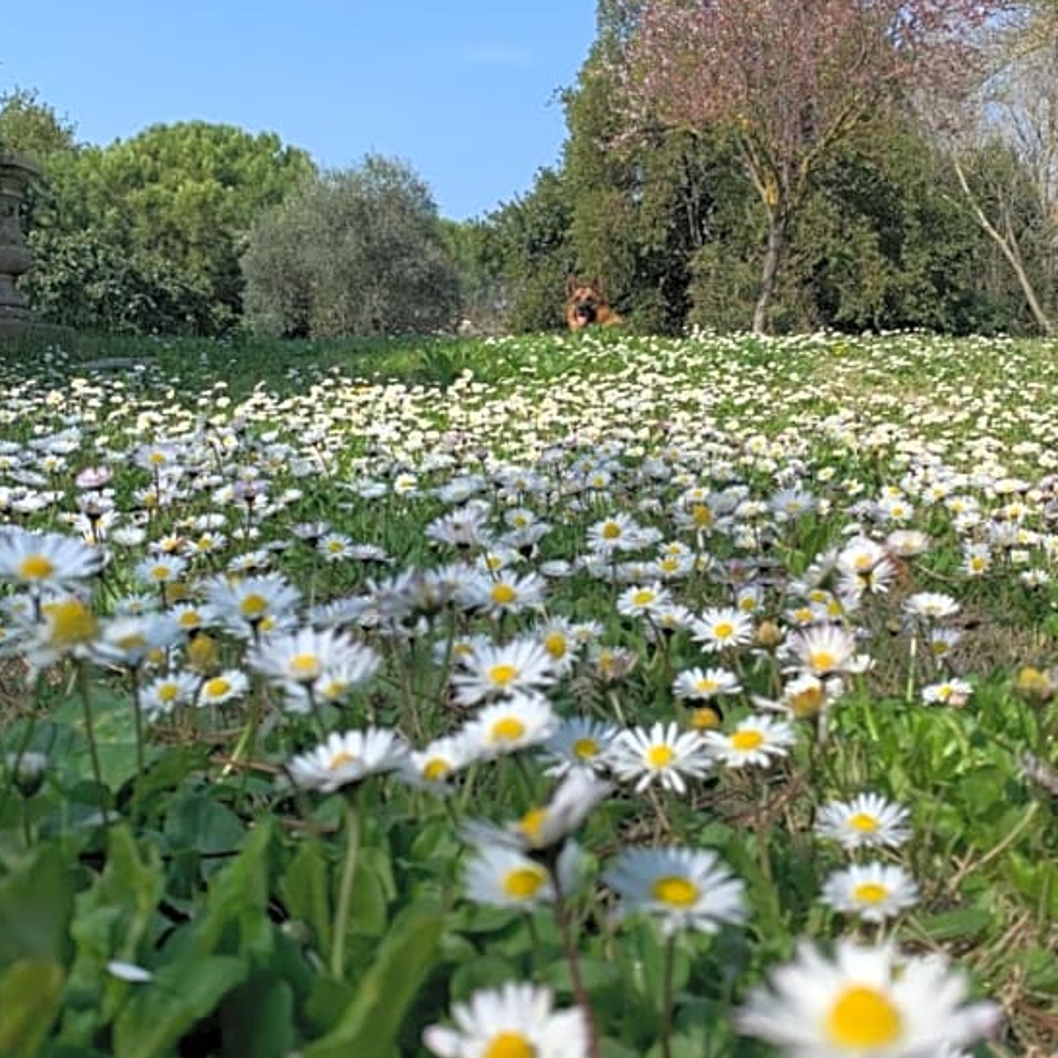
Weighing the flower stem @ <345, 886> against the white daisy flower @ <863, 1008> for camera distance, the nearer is the white daisy flower.
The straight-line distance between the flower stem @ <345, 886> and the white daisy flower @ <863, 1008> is 10 cm.
